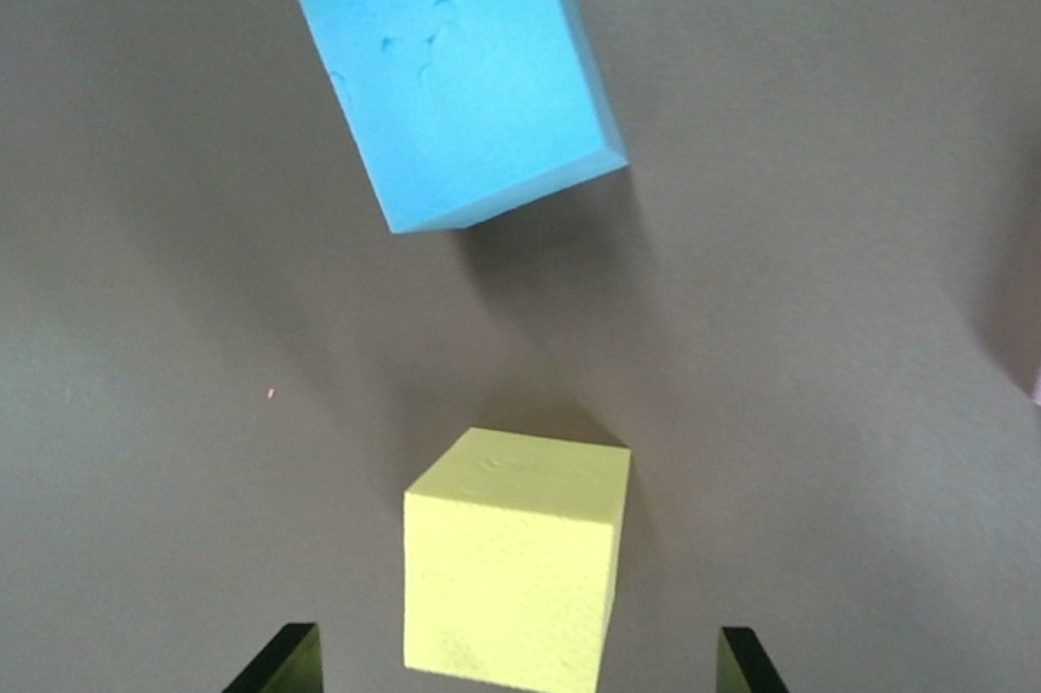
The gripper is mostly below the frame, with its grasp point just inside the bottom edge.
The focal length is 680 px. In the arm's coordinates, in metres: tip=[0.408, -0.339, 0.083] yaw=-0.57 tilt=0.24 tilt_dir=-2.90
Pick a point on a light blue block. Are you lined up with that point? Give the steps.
Light blue block: pixel (461, 98)
Where the gripper would land: (541, 605)
Offset right in the image ≈ -0.017 m
Offset up in the image ≈ 0.134 m
Image right, in the arm's axes = (cos(yaw), sin(yaw)) = (cos(-0.57), sin(-0.57)) = (0.842, -0.540)
Image up, in the arm's axes = (-sin(yaw), cos(yaw)) = (0.540, 0.842)
Move = offset right · image right + offset up · image up = -0.017 · (0.842, -0.540) + 0.134 · (0.540, 0.842) = (0.058, 0.122) m
New position = tip + move = (0.408, -0.339) + (0.058, 0.122) = (0.466, -0.217) m
Length of the move = √(0.058² + 0.122²) = 0.135 m
Lined up (within 0.02 m)? 0.135 ≥ 0.02, so no
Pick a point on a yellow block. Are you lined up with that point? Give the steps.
Yellow block: pixel (513, 560)
Where the gripper would land: (541, 605)
Offset right in the image ≈ -0.008 m
Offset up in the image ≈ 0.014 m
Image right, in the arm's axes = (cos(yaw), sin(yaw)) = (cos(-0.57), sin(-0.57)) = (0.842, -0.540)
Image up, in the arm's axes = (-sin(yaw), cos(yaw)) = (0.540, 0.842)
Move = offset right · image right + offset up · image up = -0.008 · (0.842, -0.540) + 0.014 · (0.540, 0.842) = (0.001, 0.016) m
New position = tip + move = (0.408, -0.339) + (0.001, 0.016) = (0.409, -0.323) m
Length of the move = √(0.001² + 0.016²) = 0.016 m
Lined up (within 0.02 m)? 0.016 < 0.02, so yes
